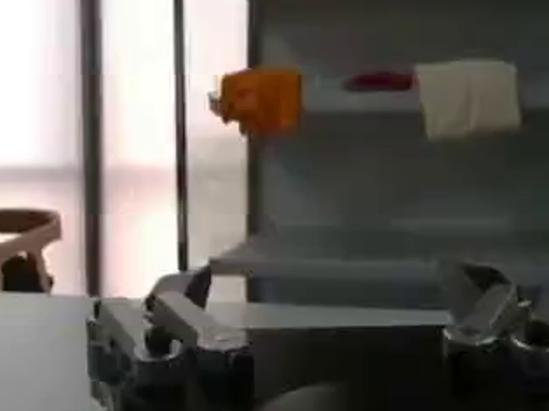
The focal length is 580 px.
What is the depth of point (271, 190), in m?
1.668
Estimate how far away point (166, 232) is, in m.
2.004
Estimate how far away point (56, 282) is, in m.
2.108
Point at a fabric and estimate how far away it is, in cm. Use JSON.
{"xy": [466, 87], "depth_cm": 118.5}
